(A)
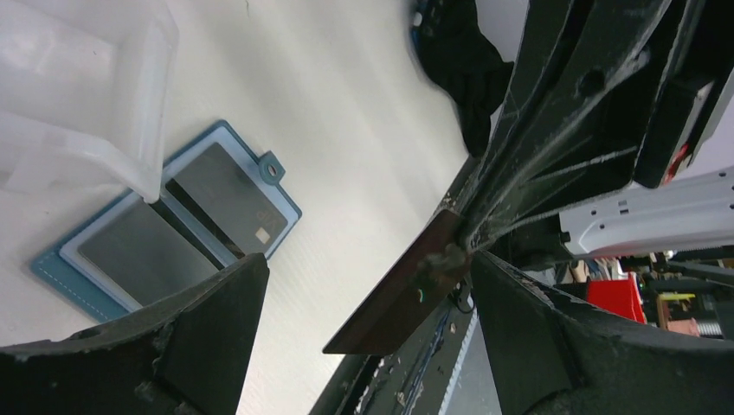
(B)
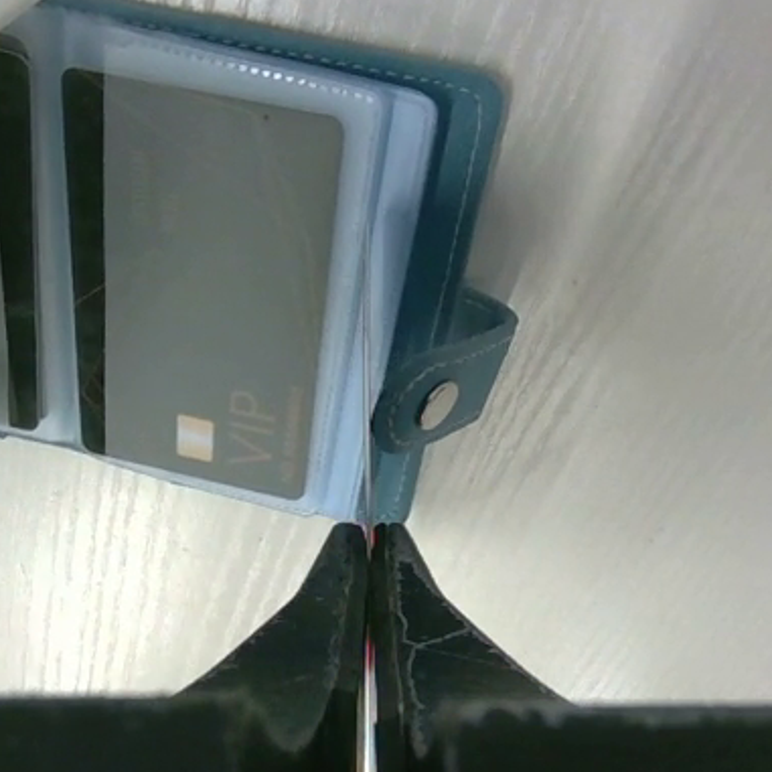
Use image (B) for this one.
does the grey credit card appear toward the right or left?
Left
